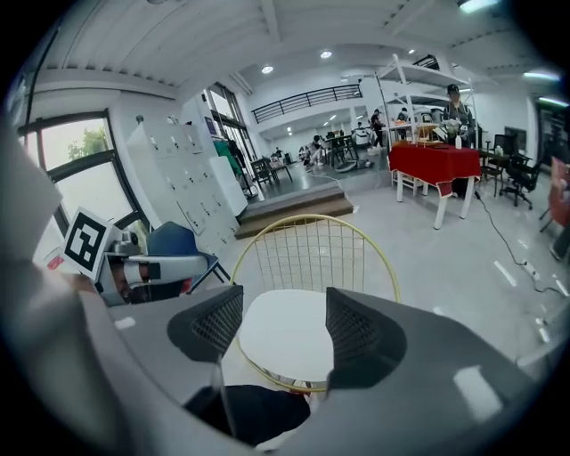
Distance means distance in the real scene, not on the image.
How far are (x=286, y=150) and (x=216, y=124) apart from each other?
9.408 feet

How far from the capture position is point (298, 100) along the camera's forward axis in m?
4.16

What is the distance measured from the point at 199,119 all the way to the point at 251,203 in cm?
208.5

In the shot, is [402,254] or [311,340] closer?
[311,340]

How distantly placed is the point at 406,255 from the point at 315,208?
4.078 feet

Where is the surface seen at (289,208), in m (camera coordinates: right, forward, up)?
(0.080, 2.046, 0.220)

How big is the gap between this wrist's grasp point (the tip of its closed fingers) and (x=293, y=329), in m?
0.39

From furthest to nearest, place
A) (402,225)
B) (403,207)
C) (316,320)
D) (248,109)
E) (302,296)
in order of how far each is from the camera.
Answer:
1. (248,109)
2. (403,207)
3. (402,225)
4. (302,296)
5. (316,320)

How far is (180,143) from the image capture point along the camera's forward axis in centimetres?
118.3

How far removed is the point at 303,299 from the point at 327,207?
155.3 centimetres

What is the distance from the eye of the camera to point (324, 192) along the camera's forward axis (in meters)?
2.05

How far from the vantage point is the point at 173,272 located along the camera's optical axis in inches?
4.82

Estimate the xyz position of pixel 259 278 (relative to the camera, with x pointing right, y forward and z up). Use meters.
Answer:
(-0.237, 1.207, -0.522)

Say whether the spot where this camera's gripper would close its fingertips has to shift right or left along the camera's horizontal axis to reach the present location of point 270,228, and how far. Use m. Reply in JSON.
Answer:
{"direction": "left", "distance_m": 0.045}

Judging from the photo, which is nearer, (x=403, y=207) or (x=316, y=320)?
(x=316, y=320)

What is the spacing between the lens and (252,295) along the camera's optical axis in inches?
41.45

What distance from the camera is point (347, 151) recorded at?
3.46 metres

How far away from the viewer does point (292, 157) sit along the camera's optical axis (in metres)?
5.16

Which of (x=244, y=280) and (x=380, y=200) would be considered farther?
(x=380, y=200)

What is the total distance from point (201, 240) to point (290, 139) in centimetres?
516.9

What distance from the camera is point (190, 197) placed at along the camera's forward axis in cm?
128.1

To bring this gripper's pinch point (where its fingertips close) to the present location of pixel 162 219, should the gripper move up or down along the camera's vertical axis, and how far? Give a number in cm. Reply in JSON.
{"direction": "up", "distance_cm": 9.4}

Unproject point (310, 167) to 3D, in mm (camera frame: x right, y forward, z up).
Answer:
(781, 3882, 1684)

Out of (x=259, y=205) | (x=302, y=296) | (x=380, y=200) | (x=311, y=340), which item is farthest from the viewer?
(x=259, y=205)

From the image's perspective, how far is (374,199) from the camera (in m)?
1.77

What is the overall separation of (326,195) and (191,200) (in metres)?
1.78

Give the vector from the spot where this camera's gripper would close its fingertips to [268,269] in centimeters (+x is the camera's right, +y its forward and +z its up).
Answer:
(-15.2, 117.0, -40.2)
